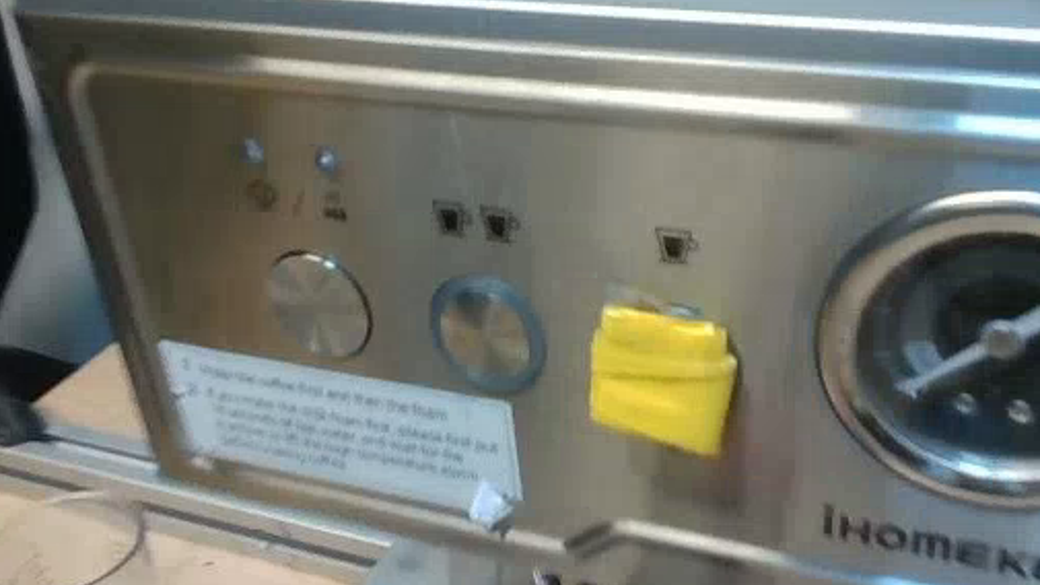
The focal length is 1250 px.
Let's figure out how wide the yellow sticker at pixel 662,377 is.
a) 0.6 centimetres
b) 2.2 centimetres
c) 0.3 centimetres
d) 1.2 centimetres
b

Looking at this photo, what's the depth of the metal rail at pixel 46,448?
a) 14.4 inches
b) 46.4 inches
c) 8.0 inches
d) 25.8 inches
d

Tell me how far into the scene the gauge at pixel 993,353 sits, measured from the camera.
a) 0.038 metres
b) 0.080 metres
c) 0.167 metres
c

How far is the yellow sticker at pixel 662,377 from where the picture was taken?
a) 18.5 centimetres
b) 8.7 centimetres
a

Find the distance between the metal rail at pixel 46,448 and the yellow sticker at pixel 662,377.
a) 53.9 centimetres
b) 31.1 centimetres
a

